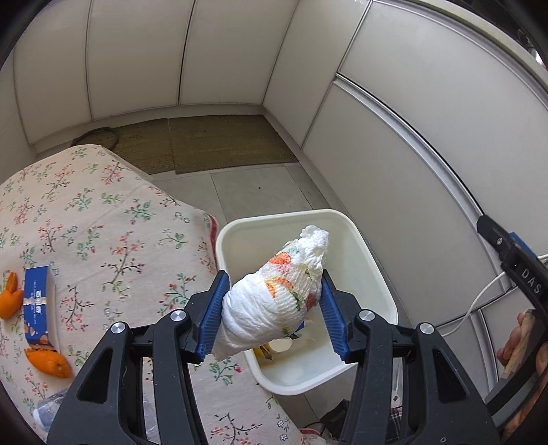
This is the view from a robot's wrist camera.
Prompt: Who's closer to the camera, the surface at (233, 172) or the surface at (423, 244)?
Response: surface at (423, 244)

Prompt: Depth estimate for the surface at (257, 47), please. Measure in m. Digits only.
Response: 0.642

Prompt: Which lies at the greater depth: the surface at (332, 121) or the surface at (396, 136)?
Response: surface at (332, 121)

